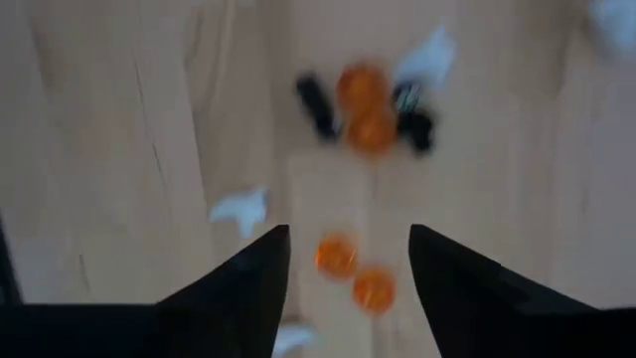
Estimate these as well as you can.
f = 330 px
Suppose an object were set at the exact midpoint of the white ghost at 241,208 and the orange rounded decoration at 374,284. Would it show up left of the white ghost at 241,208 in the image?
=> no
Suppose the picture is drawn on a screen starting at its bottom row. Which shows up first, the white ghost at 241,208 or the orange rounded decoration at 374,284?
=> the orange rounded decoration
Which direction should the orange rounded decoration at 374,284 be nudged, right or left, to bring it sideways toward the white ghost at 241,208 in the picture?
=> left
